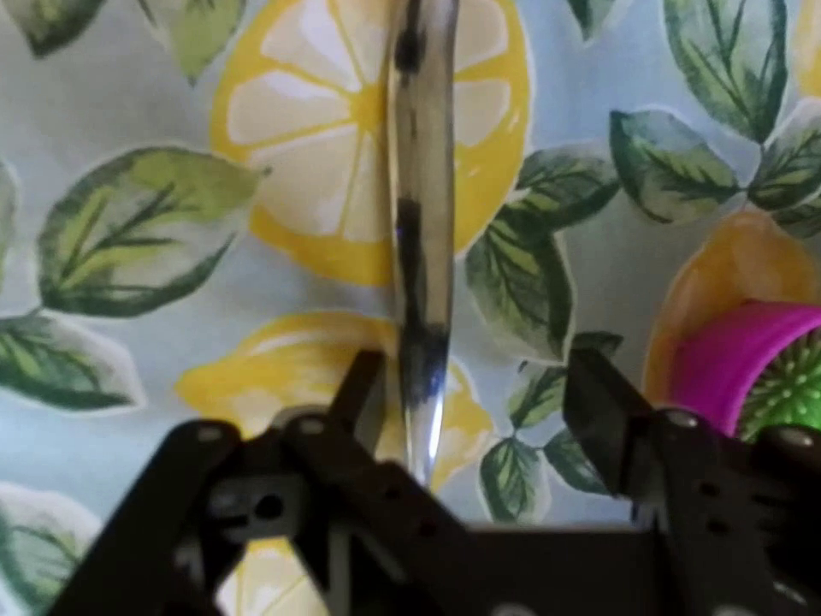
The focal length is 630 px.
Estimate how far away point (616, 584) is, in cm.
8.4
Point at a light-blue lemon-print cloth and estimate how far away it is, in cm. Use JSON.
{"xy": [156, 93], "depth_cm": 13.5}
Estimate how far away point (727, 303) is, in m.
0.186
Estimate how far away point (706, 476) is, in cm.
9.9
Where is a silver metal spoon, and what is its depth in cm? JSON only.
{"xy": [423, 214], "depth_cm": 15.5}
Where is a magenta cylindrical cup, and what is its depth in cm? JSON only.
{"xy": [718, 360], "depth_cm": 16.5}
